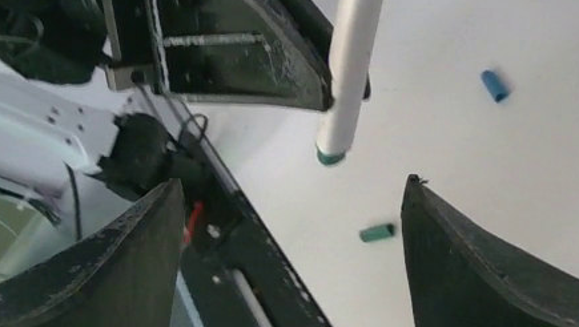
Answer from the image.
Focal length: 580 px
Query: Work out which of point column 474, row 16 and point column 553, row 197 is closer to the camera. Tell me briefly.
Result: Point column 553, row 197 is closest.
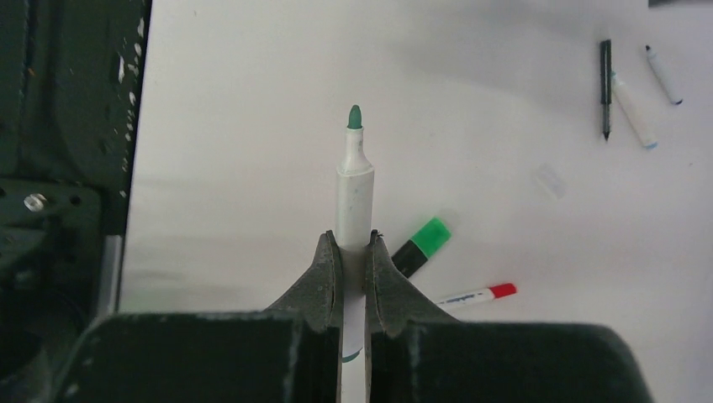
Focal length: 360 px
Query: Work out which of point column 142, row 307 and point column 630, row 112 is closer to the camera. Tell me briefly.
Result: Point column 142, row 307 is closest.
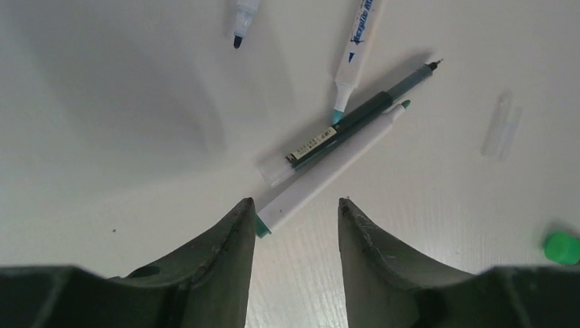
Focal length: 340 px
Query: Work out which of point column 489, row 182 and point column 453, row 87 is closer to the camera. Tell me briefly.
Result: Point column 453, row 87 is closest.
